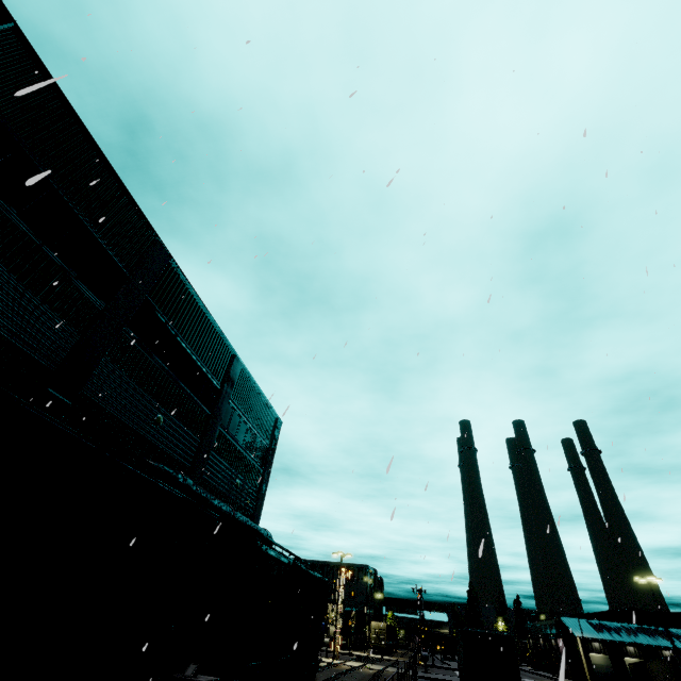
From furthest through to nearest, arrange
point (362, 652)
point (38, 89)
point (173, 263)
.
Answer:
1. point (362, 652)
2. point (173, 263)
3. point (38, 89)

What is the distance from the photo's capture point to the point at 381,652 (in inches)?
2457

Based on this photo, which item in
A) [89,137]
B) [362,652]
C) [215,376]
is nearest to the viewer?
[89,137]

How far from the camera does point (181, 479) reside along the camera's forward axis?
1334cm

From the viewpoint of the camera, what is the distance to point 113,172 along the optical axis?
1263 centimetres

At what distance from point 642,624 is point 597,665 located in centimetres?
1046

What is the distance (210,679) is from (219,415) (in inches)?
442

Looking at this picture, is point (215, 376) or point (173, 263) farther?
point (215, 376)

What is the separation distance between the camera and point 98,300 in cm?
1198

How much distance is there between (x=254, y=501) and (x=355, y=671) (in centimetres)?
2083

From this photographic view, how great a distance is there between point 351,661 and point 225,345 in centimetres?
4189

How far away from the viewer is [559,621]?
59.3 m

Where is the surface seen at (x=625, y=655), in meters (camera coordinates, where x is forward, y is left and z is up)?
(55.06, -46.03, -51.02)

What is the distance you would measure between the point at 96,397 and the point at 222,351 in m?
8.21

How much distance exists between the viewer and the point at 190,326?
16.9 metres

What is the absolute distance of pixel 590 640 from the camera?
5694 centimetres

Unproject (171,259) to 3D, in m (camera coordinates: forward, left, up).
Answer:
(15.51, 7.68, 3.71)

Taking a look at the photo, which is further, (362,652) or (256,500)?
(362,652)

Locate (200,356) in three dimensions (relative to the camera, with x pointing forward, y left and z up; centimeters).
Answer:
(1758, 722, -85)

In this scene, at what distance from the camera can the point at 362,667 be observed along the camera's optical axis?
34094mm

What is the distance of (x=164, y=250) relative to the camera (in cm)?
1504

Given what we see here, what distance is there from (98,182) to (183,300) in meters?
5.77

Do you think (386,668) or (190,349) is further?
(386,668)
